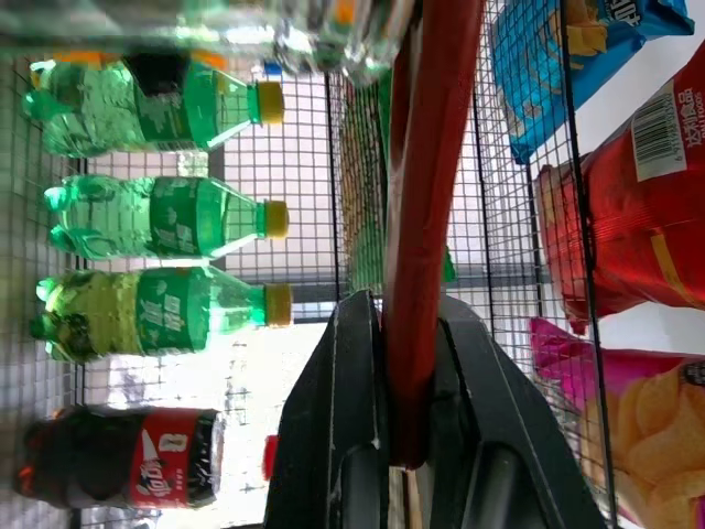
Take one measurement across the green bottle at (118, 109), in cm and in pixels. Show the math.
Actual size ≈ 16.1 cm
Opposite edges: (24, 109), (282, 109)
Apparent size = 282 - 24 = 258 px
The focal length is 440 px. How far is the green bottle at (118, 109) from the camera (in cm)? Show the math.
Distance from the camera = focal length × actual size / apparent size = 440 × 16.1 / 258 = 27.5 cm
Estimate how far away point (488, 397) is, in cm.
6.3
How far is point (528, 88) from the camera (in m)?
0.339
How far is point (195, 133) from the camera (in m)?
0.286
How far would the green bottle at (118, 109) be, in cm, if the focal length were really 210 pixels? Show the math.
Distance from the camera = focal length × actual size / apparent size = 210 × 16.1 / 258 = 13.1 cm
